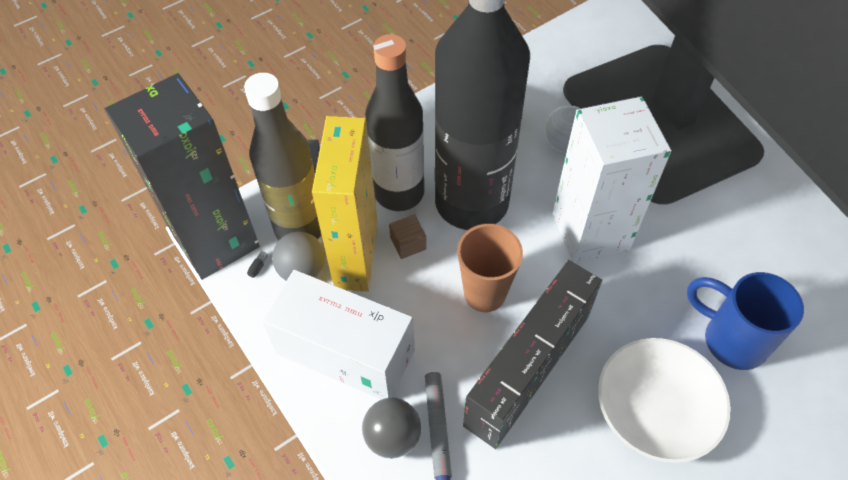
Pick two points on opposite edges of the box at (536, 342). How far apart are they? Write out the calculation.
Physical size ≈ 19.2 cm
Edge pixels: (473, 433), (587, 271)
Size in the image = √((587 − 473)² + (433 − 271)²) = 198 px
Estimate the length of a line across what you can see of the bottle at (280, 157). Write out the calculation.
Physical size ≈ 5.7 cm
Edge pixels: (252, 163), (309, 151)
Size in the image = √((309 − 252)² + (163 − 151)²) = 58 px
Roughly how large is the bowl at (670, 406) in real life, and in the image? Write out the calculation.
Physical size ≈ 12.5 cm
Edge pixels: (616, 352), (712, 448)
Size in the image = √((712 − 616)² + (448 − 352)²) = 136 px
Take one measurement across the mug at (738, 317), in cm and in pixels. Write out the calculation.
Physical size ≈ 9.5 cm
Edge pixels: (706, 331), (798, 293)
Size in the image = √((798 − 706)² + (331 − 293)²) = 100 px
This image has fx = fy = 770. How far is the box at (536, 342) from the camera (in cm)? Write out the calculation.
Depth = focal length × physical size / size in the image = 770 × 19.2 / 198 = 74.7 cm
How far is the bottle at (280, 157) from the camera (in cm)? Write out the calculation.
Depth = focal length × physical size / size in the image = 770 × 5.7 / 58 = 75.7 cm
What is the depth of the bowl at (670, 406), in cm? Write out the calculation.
Depth = focal length × physical size / size in the image = 770 × 12.5 / 136 = 70.8 cm
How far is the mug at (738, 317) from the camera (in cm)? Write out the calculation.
Depth = focal length × physical size / size in the image = 770 × 9.5 / 100 = 73.2 cm
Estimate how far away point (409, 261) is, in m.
0.863
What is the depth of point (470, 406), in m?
0.703
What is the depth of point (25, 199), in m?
1.798
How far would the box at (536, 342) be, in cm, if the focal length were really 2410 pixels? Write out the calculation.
Depth = focal length × physical size / size in the image = 2410 × 19.2 / 198 = 233.7 cm
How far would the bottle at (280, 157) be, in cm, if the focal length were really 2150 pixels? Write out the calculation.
Depth = focal length × physical size / size in the image = 2150 × 5.7 / 58 = 211.3 cm
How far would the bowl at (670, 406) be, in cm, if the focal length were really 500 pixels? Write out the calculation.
Depth = focal length × physical size / size in the image = 500 × 12.5 / 136 = 46.0 cm
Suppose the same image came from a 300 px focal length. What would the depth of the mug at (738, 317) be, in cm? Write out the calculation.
Depth = focal length × physical size / size in the image = 300 × 9.5 / 100 = 28.5 cm
